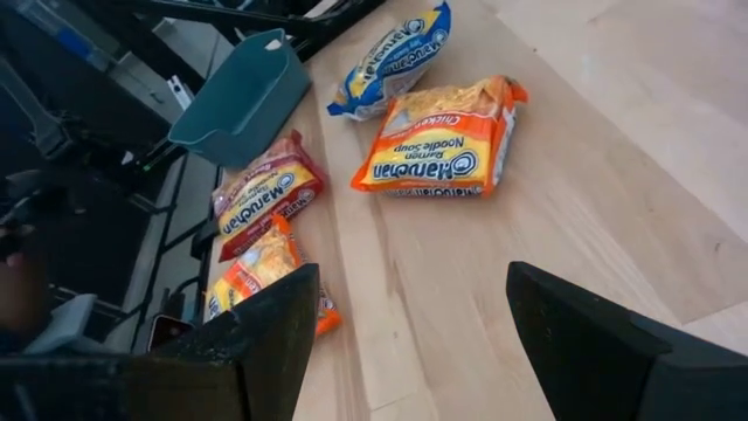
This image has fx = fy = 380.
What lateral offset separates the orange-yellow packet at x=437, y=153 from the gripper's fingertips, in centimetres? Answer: 3.7 cm right
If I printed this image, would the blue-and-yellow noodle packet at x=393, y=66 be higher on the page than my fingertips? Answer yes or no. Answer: yes
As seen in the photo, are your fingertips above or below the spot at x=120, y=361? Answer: above
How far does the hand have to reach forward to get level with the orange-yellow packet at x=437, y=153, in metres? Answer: roughly 0.196 m
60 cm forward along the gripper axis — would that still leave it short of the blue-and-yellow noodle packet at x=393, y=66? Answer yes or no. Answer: no
